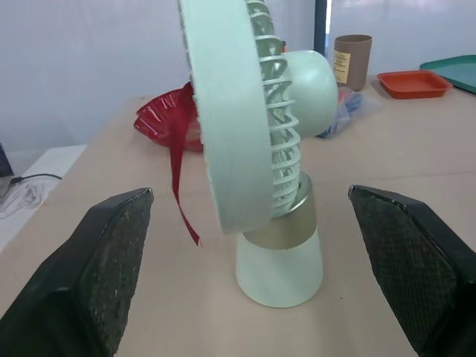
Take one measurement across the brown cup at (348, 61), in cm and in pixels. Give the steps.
Real span ~ 7.0 cm
Edges: (333, 61), (368, 63)
Span in pixels = sqrt((368 - 333)**2 + (63 - 61)**2) = 35 px
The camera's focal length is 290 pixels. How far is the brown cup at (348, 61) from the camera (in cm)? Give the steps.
Depth = focal length * real span / span in pixels = 290 * 7.0 / 35 = 58.0 cm
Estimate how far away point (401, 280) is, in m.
0.073
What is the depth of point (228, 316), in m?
0.243
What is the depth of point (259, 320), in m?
0.238
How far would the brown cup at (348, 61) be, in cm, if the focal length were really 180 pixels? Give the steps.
Depth = focal length * real span / span in pixels = 180 * 7.0 / 35 = 36.0 cm
